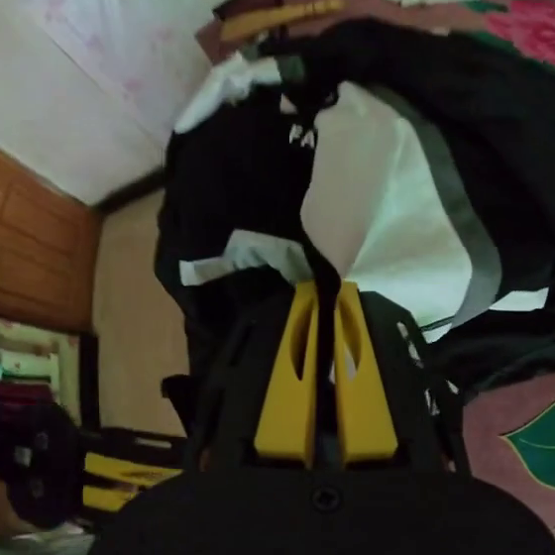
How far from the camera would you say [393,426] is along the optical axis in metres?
0.06

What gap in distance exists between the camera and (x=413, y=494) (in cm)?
4.0

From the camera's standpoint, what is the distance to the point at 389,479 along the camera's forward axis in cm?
4.4

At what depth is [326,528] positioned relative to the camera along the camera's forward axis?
38 millimetres

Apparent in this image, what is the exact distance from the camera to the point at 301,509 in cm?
4.2
